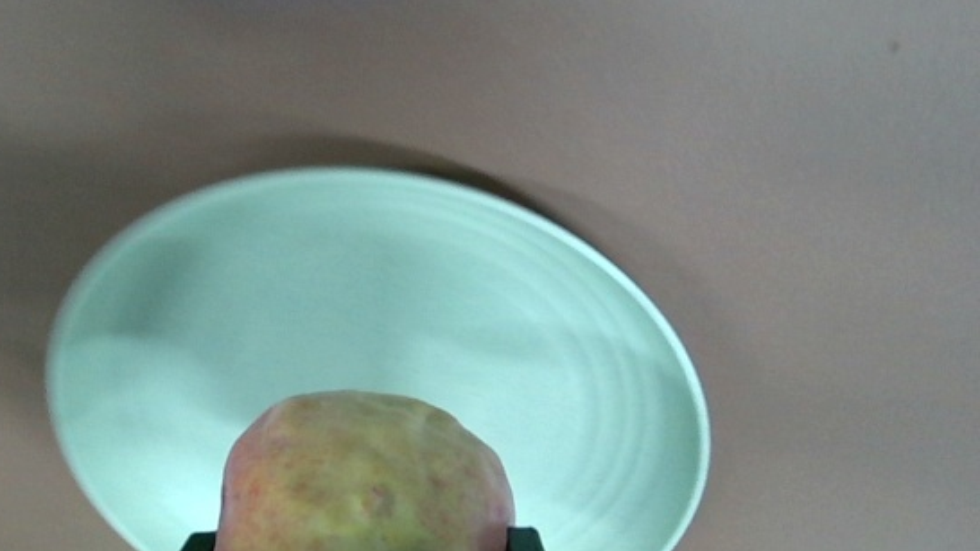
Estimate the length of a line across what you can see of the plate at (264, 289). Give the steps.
True size ≈ 21.1 cm
Edge pixels: (48, 350), (703, 400)
Size in the image = sqrt((703 - 48)^2 + (400 - 350)^2) = 657 px
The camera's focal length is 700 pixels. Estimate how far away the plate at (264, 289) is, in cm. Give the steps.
Distance = focal length * true size / size in the image = 700 * 21.1 / 657 = 22.5 cm
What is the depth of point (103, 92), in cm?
20.2
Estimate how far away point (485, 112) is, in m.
0.19
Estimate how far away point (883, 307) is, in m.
0.21
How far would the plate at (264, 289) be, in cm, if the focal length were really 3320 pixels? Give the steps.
Distance = focal length * true size / size in the image = 3320 * 21.1 / 657 = 106.6 cm
